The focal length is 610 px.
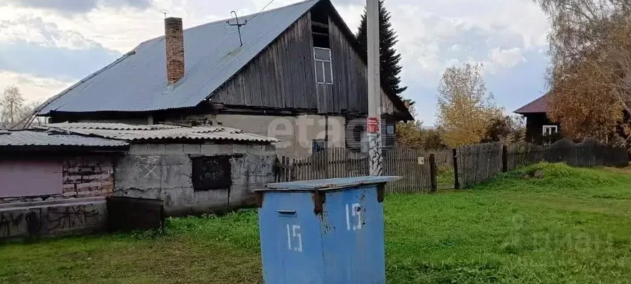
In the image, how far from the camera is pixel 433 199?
1569cm

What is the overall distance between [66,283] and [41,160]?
468 cm

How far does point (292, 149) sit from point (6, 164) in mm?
11067

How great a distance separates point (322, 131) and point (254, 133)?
302cm

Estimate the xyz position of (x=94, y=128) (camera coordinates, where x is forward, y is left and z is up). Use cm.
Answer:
(1546, 560, 35)

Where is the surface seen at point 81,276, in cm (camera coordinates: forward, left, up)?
(822, 314, -181)

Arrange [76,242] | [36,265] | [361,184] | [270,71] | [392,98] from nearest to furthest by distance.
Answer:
[361,184]
[36,265]
[76,242]
[270,71]
[392,98]

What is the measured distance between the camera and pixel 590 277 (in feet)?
22.0

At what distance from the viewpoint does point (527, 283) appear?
6.54 meters

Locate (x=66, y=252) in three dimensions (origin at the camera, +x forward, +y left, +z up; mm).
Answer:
(10084, 4089, -1814)

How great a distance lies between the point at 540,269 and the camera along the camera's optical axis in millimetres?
7130

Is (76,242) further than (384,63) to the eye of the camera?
No

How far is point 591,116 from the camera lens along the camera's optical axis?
30.8m

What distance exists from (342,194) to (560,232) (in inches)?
219

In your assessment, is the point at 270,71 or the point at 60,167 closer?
the point at 60,167

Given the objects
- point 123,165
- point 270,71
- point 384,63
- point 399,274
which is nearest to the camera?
point 399,274

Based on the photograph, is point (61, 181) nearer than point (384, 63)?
Yes

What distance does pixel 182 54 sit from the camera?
873 inches

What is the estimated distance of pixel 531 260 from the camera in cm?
766

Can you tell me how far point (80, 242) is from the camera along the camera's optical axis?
437 inches

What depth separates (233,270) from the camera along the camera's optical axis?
8.13 m

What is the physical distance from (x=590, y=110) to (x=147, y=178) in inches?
953

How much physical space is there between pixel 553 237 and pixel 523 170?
38.1 ft
